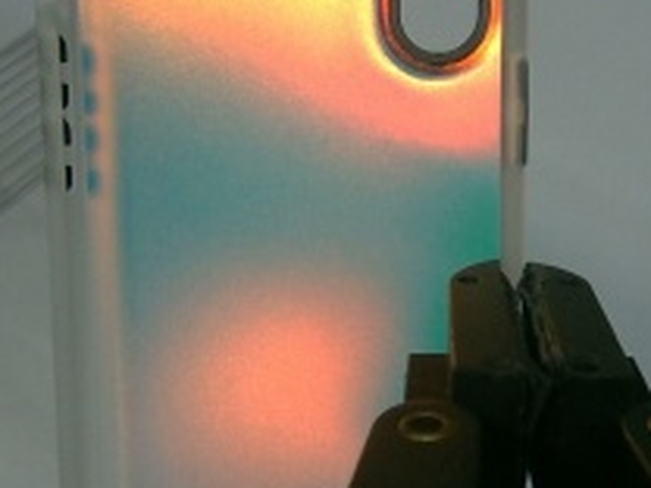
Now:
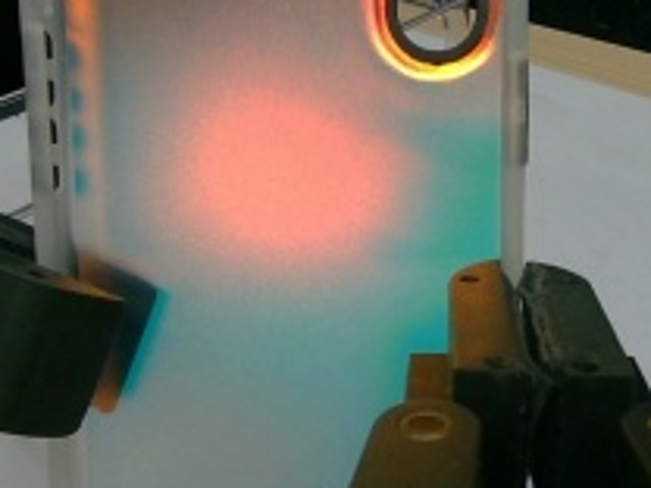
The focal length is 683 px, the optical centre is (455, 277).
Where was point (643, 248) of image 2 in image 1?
[539, 81]
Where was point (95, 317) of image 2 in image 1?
moved
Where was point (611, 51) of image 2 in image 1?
out of view
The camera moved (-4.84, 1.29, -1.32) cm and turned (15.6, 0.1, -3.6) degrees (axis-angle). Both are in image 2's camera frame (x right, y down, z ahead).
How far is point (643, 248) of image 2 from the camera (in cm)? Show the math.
In image 1: (539, 81)
Lens distortion: small
Corrected for the turn = (539, 81) rotated by (-15.6, -0.1, 3.6) degrees = (541, 277)
Parallax in x = 541 - 643 = -102 px
Pixels from centre = 541 - 455 = 86 px
Depth = (focal length × move right - pixels from centre × move ahead) / parallax = (683 × (-4.84) - 86 × (-1.32)) / (-102) = (-3305.72 - (-113.52)) / (-102) = -3192.2 / (-102) = 31.3 cm
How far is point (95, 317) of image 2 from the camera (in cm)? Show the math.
In image 1: it moved, so can't triangulate
Depth by eye ≈ 10.1 cm
